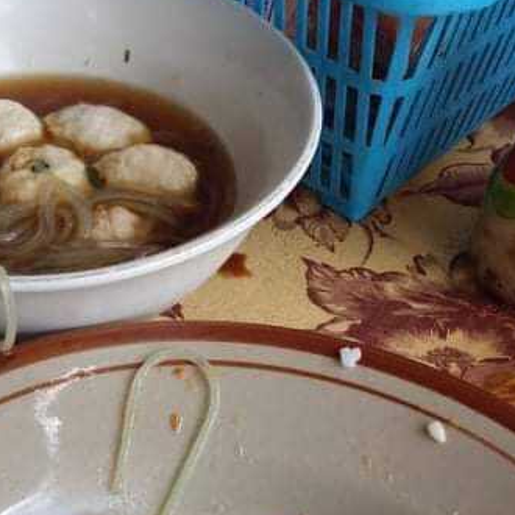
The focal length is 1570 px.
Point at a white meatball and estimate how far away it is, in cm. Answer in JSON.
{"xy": [95, 128], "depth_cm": 47.1}
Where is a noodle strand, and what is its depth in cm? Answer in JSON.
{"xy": [192, 445], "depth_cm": 40.8}
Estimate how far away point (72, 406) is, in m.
0.406
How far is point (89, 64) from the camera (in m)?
0.491
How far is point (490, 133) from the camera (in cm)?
53.9
